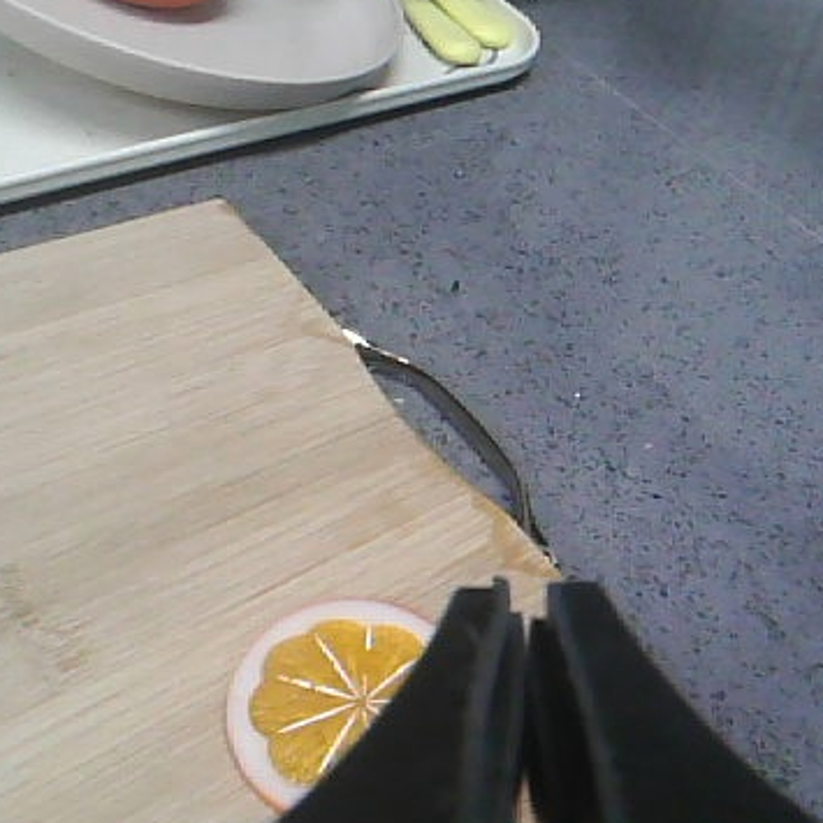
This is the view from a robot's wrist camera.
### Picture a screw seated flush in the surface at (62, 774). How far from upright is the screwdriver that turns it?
1 deg.

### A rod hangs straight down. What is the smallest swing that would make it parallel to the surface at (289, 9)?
76 deg.

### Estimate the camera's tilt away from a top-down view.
45 deg.

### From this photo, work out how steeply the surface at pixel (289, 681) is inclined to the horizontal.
2 deg.

